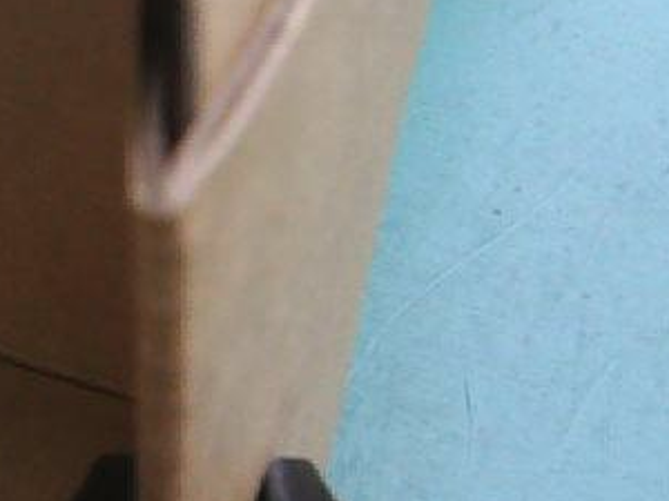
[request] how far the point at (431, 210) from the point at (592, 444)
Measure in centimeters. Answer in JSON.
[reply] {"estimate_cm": 7.1}
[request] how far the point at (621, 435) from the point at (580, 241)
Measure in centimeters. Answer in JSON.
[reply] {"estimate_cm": 5.3}
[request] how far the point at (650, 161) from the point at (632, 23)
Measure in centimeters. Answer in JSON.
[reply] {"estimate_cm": 5.0}
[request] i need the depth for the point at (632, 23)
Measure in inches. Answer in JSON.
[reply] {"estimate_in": 13.2}
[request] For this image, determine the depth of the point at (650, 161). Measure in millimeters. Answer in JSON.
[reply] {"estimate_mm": 307}
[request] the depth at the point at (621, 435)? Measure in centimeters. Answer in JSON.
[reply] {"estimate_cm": 26.2}
